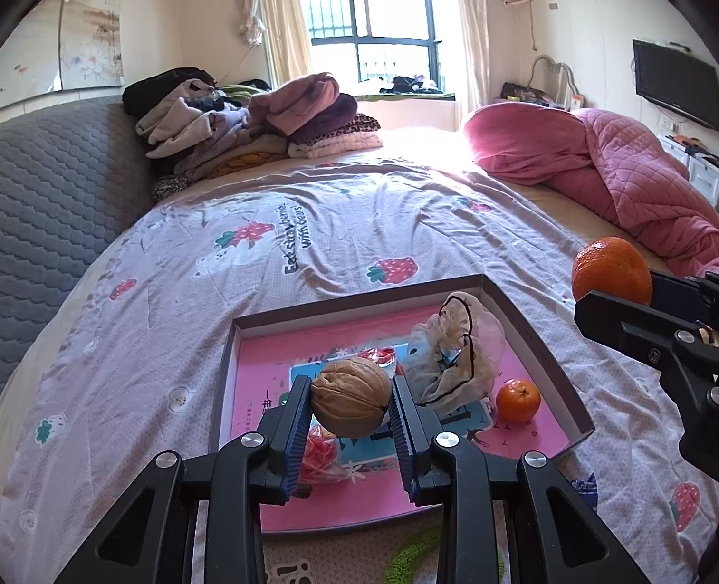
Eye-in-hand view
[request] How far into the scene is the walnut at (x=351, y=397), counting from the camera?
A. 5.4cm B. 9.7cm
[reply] B
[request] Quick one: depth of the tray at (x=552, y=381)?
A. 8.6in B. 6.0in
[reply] A
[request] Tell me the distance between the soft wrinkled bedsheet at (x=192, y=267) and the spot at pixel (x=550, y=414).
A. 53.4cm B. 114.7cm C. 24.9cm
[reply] A
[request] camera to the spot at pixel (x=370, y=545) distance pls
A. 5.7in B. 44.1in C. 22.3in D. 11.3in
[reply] A
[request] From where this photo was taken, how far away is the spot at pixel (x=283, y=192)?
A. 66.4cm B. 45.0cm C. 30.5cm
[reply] A
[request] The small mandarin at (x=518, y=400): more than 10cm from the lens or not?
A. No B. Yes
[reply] B
